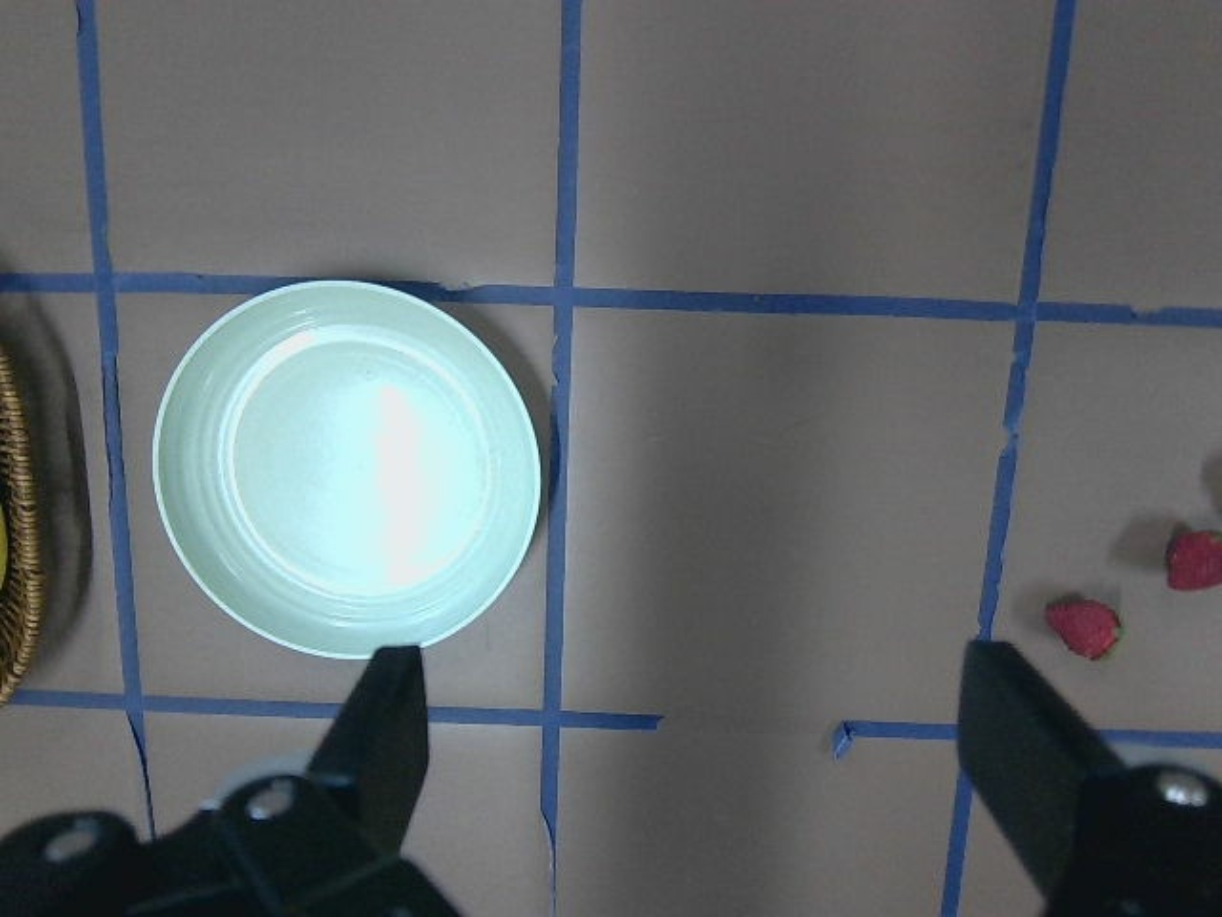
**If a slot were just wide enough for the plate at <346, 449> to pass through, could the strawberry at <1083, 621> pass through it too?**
Yes

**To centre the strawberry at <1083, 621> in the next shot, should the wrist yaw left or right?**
Right

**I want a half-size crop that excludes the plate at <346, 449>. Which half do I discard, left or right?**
Left

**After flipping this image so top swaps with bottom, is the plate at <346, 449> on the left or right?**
Left

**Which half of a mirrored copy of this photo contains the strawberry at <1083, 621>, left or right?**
Left

